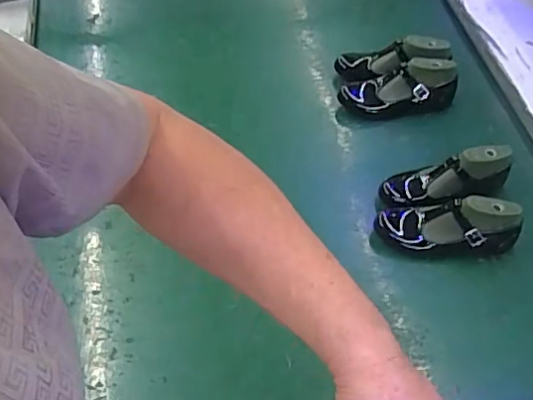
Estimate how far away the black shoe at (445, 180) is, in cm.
86.5
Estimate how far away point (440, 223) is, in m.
0.786
